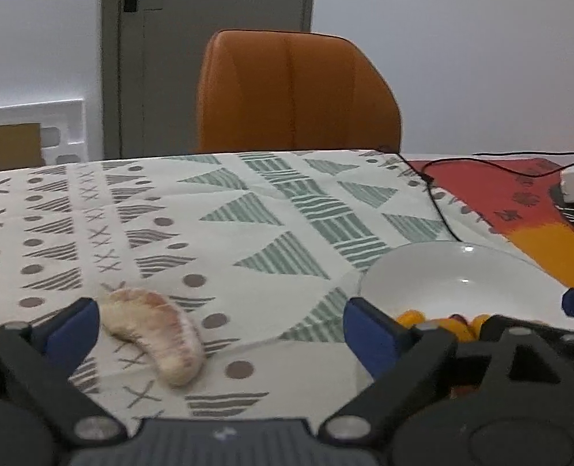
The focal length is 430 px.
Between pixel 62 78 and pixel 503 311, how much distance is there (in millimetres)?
1613

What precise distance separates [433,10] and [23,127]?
4.862 feet

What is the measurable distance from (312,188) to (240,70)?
14.81 inches

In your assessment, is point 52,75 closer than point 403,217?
No

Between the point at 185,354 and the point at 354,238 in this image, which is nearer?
the point at 185,354

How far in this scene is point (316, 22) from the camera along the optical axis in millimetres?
1672

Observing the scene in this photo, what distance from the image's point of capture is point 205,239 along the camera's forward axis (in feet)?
1.225

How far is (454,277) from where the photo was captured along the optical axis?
13.12 inches

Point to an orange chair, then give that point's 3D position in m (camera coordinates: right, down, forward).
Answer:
(297,93), at (0.027, -0.287, 0.857)

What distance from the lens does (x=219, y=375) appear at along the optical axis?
24.7cm

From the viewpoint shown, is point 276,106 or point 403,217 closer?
point 403,217

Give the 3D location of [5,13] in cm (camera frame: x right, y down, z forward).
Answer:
(-101.0, -80.2, 116.4)

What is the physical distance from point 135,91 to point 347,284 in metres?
1.479

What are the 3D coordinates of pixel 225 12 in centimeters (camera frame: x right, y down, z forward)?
(-22.7, -87.4, 153.3)

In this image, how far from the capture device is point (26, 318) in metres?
0.244

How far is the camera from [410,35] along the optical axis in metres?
1.202

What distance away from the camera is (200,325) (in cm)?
28.1

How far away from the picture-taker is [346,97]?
887 mm

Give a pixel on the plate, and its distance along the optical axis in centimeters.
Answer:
(459, 266), 33.7 centimeters
